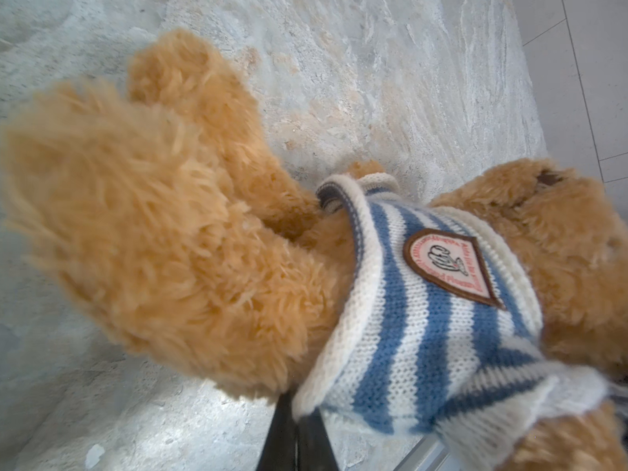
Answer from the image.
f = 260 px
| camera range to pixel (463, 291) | 97 millimetres |
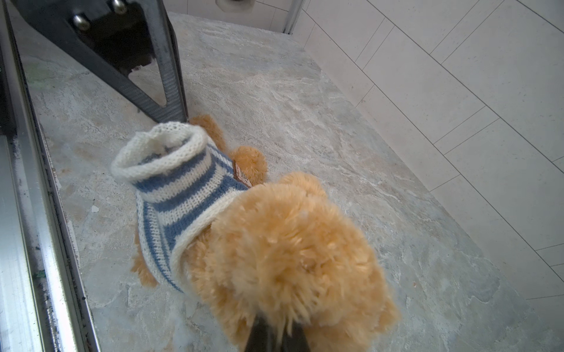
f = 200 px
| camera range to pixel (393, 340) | 286 millimetres |
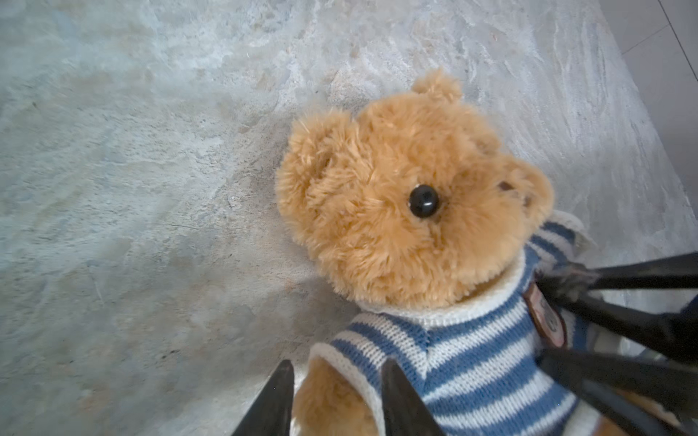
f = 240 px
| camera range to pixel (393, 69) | 249 millimetres |
